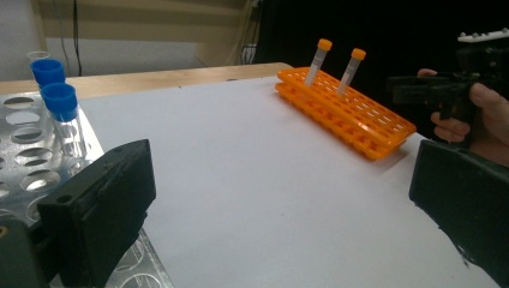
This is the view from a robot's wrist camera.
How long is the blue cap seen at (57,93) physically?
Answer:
Approximately 2 centimetres
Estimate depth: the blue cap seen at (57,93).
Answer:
Approximately 15 centimetres
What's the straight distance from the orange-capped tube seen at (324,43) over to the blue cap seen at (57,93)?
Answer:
Approximately 38 centimetres
